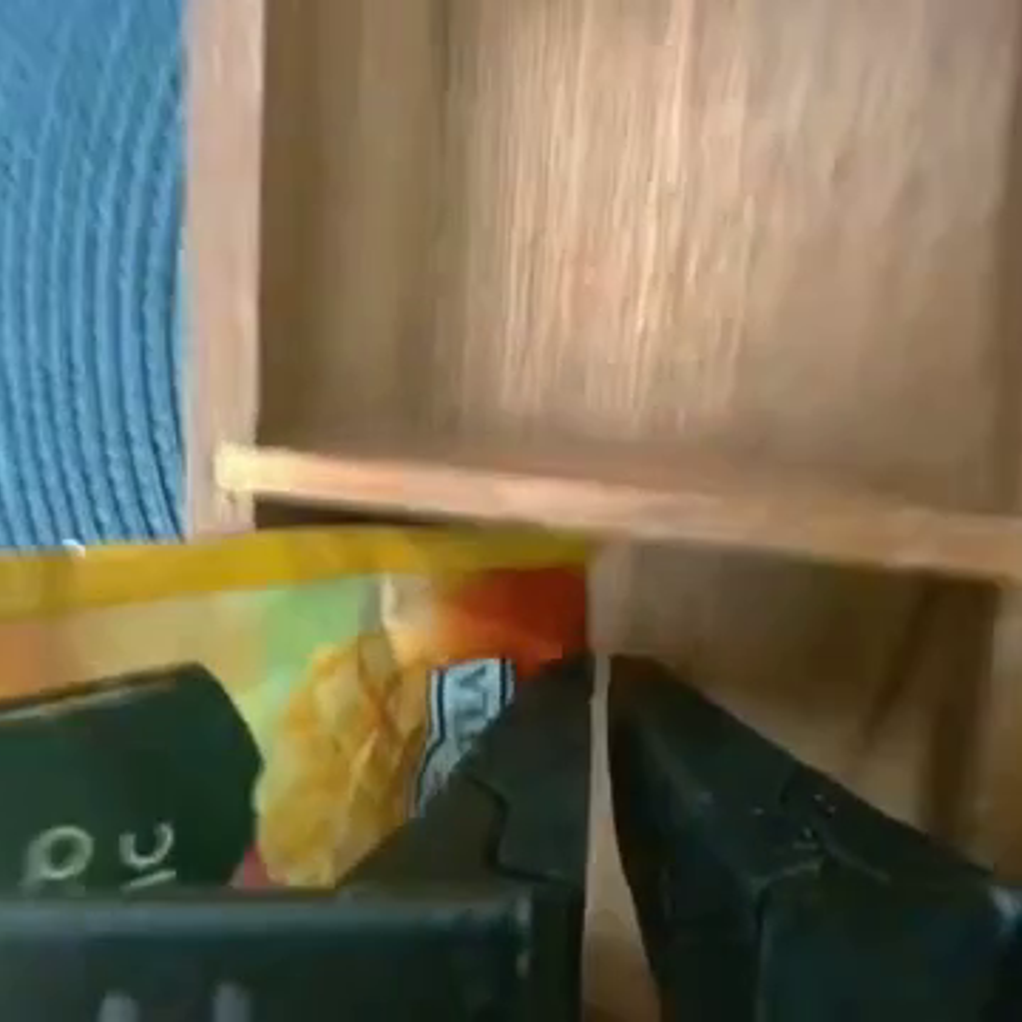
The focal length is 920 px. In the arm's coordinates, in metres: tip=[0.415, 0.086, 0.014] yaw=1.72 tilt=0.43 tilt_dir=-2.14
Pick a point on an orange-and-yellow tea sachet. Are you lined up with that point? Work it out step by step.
Orange-and-yellow tea sachet: at (239, 640)
Going straight down, the gripper lands at: (609, 658)
Offset right in the picture ≈ -0.021 m
Offset up in the picture ≈ 0.011 m
Picture right, in the arm's axes = (cos(yaw), sin(yaw)) = (cos(1.72), sin(1.72)) = (-0.149, 0.989)
Picture up, in the arm's axes = (-sin(yaw), cos(yaw)) = (-0.989, -0.149)
Move = offset right · picture right + offset up · picture up = -0.021 · (-0.149, 0.989) + 0.011 · (-0.989, -0.149) = (-0.008, -0.022) m
Target = tip + move = (0.415, 0.086) + (-0.008, -0.022) = (0.407, 0.064) m
Distance to move = √((-0.008)² + (-0.022)²) = 0.023 m
Lined up (within 0.02 m)? 0.023 ≥ 0.02, so no
